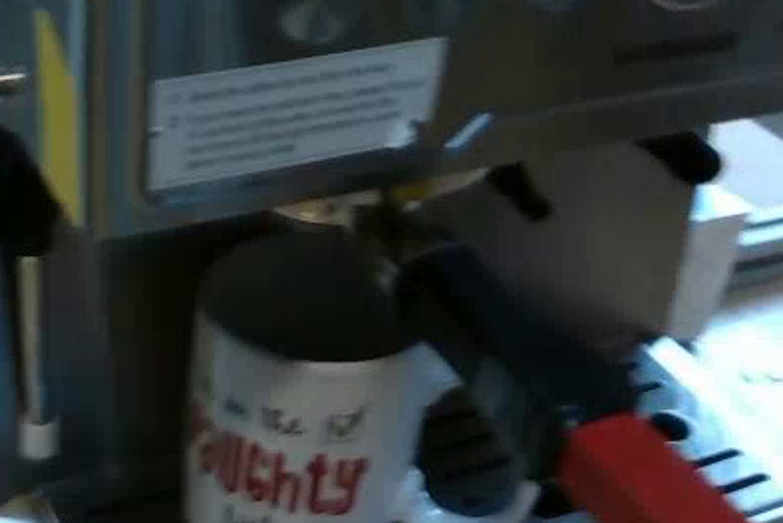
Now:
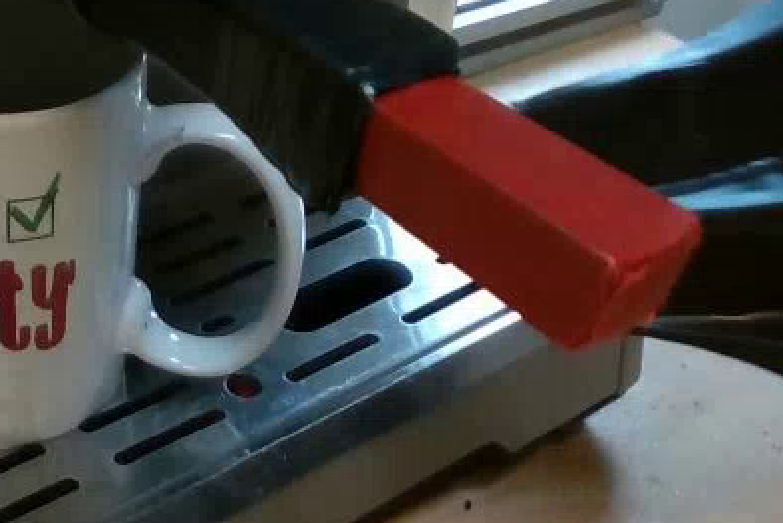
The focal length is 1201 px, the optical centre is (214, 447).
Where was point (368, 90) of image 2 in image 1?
[570, 422]
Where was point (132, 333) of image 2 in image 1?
[403, 506]
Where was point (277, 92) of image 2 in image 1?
[513, 410]
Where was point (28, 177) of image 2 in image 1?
[345, 403]
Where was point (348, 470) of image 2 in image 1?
out of view
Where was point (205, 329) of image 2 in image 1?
[463, 504]
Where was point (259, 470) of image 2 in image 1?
out of view
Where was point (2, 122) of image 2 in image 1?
[333, 369]
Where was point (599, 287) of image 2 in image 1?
out of view
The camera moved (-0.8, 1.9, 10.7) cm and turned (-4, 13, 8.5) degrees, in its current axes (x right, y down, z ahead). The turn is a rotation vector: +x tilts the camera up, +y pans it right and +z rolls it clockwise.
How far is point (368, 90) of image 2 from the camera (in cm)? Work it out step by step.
Match in image 1: (570, 422)
Lens distortion: small
Without the rotation = (570, 422) rotated by (4, -13, -8.5) degrees = (276, 310)
Parallax in y = 310 - 90 = 220 px
Pixels from centre = 310 - 447 = -137 px
Depth = (focal length * move down - pixels from centre * move ahead) / parallax = (1201 * 1.9 - (-137) * 10.7) / 220 = (2281.9 - (-1465.9)) / 220 = 3747.8 / 220 = 17.0 cm
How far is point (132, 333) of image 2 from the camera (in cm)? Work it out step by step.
Match in image 1: (403, 506)
Lens distortion: small
Without the rotation = (403, 506) rotated by (4, -13, -8.5) degrees = (130, 414)
Parallax in y = 414 - 333 = 81 px
Pixels from centre = 414 - 447 = -33 px
Depth = (focal length * move down - pixels from centre * move ahead) / parallax = (1201 * 1.9 - (-33) * 10.7) / 81 = (2281.9 - (-353.1)) / 81 = 2635 / 81 = 32.5 cm
